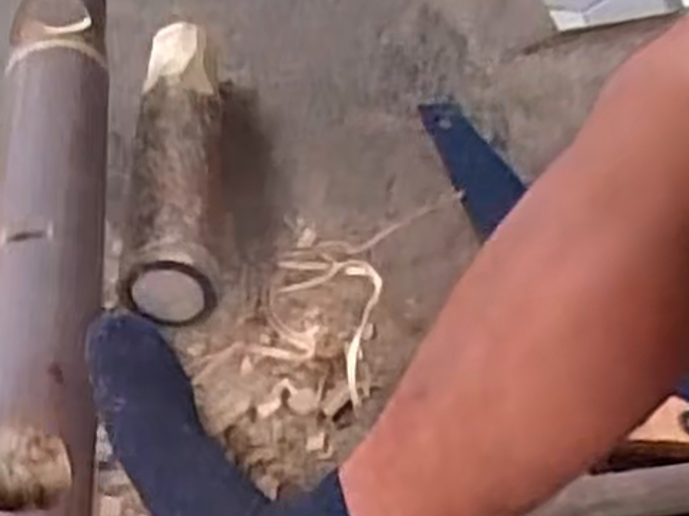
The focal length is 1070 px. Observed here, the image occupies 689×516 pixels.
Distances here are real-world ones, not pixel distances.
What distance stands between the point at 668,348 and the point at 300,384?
1.114ft

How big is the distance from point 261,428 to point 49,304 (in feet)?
0.619

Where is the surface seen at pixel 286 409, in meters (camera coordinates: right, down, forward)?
(-0.044, 0.108, 0.781)

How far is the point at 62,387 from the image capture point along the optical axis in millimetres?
608

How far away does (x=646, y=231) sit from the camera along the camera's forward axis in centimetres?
47.9

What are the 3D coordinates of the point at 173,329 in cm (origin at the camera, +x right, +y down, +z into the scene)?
(-13.1, 5.5, 81.3)

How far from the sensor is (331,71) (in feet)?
3.584

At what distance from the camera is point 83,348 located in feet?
2.051

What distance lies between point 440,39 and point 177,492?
0.667 m

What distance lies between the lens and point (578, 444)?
0.530m

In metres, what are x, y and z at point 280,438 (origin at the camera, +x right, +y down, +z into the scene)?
(-0.047, 0.126, 0.766)

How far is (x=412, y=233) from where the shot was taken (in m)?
0.895

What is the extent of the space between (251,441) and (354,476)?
19.2 centimetres

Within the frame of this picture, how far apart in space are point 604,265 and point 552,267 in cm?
2.1

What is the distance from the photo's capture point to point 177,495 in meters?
0.601

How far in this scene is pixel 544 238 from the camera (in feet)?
1.639

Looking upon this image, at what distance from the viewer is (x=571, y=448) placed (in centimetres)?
53.1
